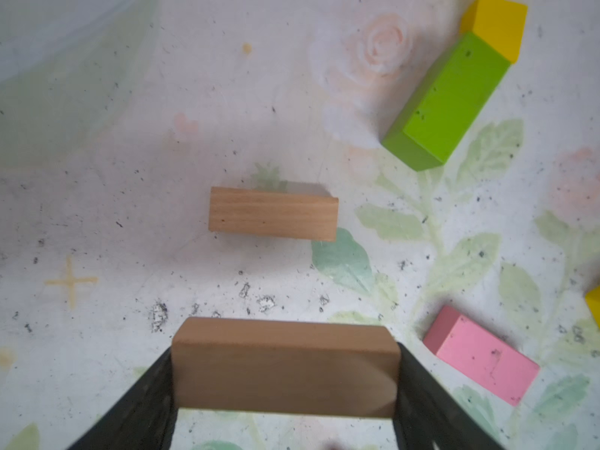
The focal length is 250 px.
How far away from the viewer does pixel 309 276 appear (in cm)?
16.6

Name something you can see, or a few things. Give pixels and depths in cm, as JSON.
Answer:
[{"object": "tan bar", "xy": [285, 366], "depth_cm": 8.5}]

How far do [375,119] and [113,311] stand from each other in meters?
0.204

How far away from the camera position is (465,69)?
0.135 meters

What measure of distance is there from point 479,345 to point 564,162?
124mm

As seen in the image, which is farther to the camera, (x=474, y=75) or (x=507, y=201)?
(x=507, y=201)

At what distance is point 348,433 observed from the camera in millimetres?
175

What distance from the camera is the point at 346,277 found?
0.168 metres

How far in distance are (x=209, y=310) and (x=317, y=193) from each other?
0.326 ft

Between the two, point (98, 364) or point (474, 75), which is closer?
point (474, 75)

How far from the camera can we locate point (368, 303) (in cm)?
17.0

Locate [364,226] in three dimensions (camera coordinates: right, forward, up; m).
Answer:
(0.041, 0.167, 0.000)

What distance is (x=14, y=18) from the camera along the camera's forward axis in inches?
5.58

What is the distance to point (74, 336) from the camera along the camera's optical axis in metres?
0.157

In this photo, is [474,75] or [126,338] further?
[126,338]

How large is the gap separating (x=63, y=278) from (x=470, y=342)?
0.840 feet

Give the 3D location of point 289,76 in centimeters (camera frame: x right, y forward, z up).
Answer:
(-0.7, 15.7, 8.7)

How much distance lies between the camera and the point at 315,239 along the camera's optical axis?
150mm
